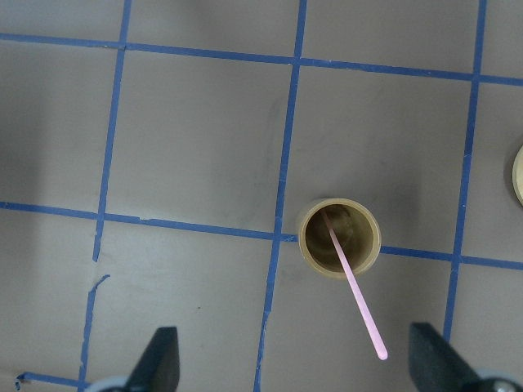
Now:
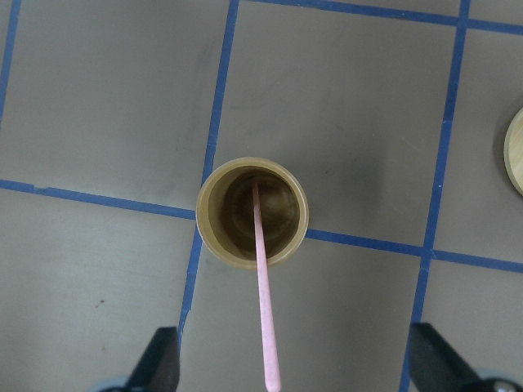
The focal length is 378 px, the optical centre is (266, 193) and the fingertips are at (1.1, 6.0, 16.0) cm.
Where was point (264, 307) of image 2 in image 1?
[362, 305]
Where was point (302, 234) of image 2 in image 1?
[377, 251]
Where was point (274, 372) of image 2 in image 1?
[382, 346]
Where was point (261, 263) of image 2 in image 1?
[350, 274]
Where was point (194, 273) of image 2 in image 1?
[272, 282]
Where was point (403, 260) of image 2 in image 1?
[437, 265]
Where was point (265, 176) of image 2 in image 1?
[330, 205]
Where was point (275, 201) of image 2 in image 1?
[338, 223]
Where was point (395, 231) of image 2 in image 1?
[431, 242]
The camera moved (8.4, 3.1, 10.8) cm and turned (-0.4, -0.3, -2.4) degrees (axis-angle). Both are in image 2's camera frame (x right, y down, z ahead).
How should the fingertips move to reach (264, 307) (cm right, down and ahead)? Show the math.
In image 1: (362, 305)
Lens distortion: small
Without the rotation = (362, 305) rotated by (0.4, 0.3, 2.4) degrees = (359, 306)
Shift in x = 359 - 264 = 95 px
Pixels from centre = 359 - 266 = 93 px
Depth = (focal length × move right - pixels from centre × move ahead) / shift = (378 × 8.4 - 93 × 10.8) / 95 = (3175.2 - 1004.4) / 95 = 2170.8 / 95 = 22.9 cm
Right of the camera = (x - centre x) × depth / focal length = (264 - 266) × 22.9 / 378 = -0.1 cm
Down from the camera = (y - centre y) × depth / focal length = (307 - 193) × 22.9 / 378 = 6.9 cm
Offset = (right, down, depth) - fingertips = (-0.1, 6.9, 22.9) - (1.1, 6.0, 16.0) = (-1.2, 0.9, 6.9) cm
Between the fingers? no
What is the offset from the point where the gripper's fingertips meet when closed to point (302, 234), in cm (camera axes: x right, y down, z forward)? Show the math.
In image 1: (377, 251)
Lens distortion: small
Without the rotation = (377, 251) rotated by (0.4, 0.3, 2.4) degrees = (377, 253)
Shift in x = 377 - 302 = 75 px
Pixels from centre = 377 - 266 = 111 px
Depth = (focal length × move right - pixels from centre × move ahead) / shift = (378 × 8.4 - 111 × 10.8) / 75 = (3175.2 - 1198.8) / 75 = 1976.4 / 75 = 26.4 cm
Right of the camera = (x - centre x) × depth / focal length = (302 - 266) × 26.4 / 378 = 2.5 cm
Down from the camera = (y - centre y) × depth / focal length = (234 - 193) × 26.4 / 378 = 2.9 cm
Offset = (right, down, depth) - fingertips = (2.5, 2.9, 26.4) - (1.1, 6.0, 16.0) = (1.4, -3.1, 10.4) cm
Between the fingers? no
